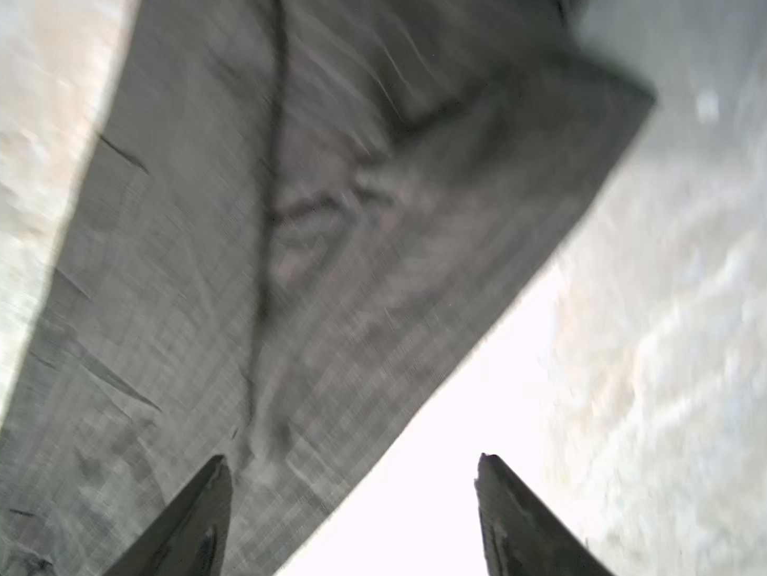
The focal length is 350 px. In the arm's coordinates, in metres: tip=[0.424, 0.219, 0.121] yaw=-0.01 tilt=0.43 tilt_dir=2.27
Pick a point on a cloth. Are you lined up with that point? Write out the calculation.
Cloth: pixel (367, 133)
Where the gripper would land: (403, 336)
Gap right in the image ≈ -0.021 m
Gap up in the image ≈ 0.104 m
Image right, in the arm's axes = (cos(yaw), sin(yaw)) = (cos(-0.01), sin(-0.01)) = (1.000, -0.010)
Image up, in the arm's axes = (-sin(yaw), cos(yaw)) = (0.010, 1.000)
Move = gap right · image right + gap up · image up = -0.021 · (1.000, -0.010) + 0.104 · (0.010, 1.000) = (-0.020, 0.104) m
New position = tip + move = (0.424, 0.219) + (-0.020, 0.104) = (0.404, 0.323) m
Length of the move = √((-0.020)² + 0.104²) = 0.106 m
Lined up (within 0.02 m)? 0.106 ≥ 0.02, so no
